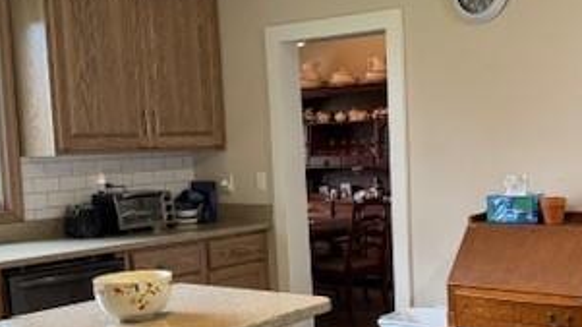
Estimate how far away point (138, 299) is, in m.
2.375
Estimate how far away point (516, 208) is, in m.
3.789
